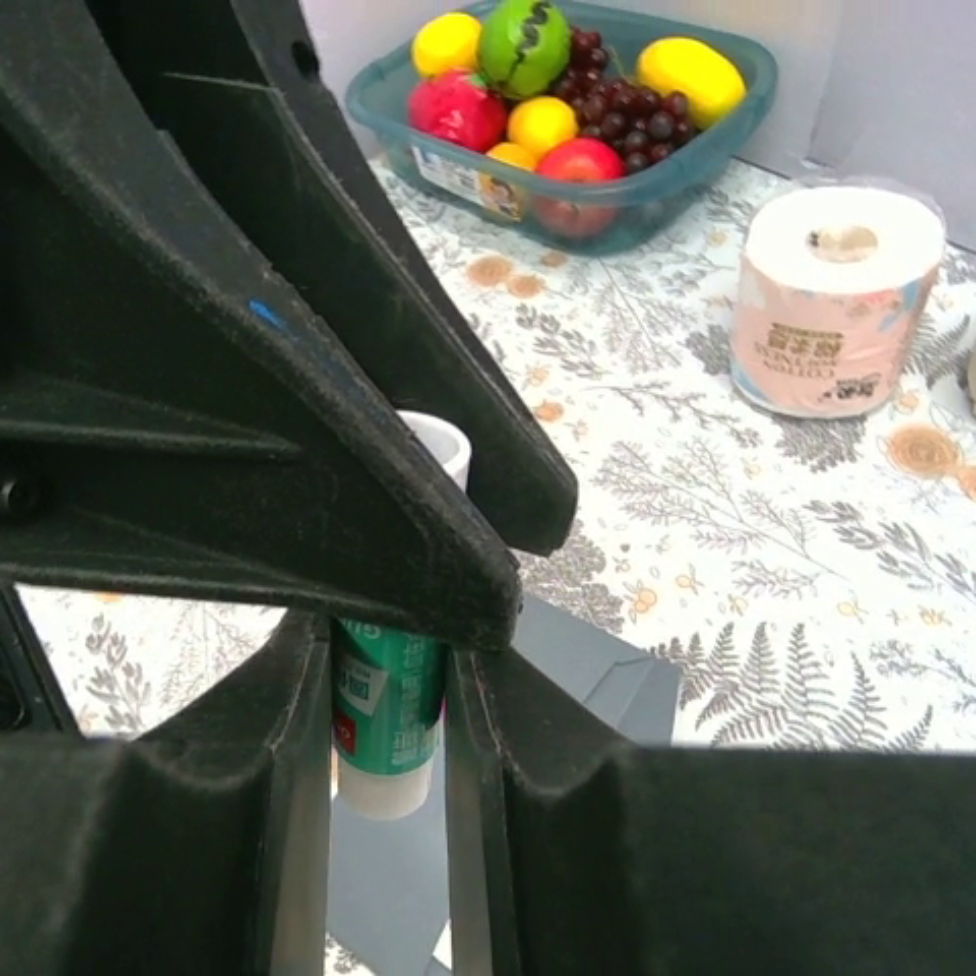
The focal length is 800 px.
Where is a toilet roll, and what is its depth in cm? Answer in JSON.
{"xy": [842, 255], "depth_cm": 46.5}
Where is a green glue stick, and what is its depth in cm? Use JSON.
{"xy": [387, 700], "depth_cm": 11.6}
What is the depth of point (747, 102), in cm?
61.7
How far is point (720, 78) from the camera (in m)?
0.64
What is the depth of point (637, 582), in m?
0.49
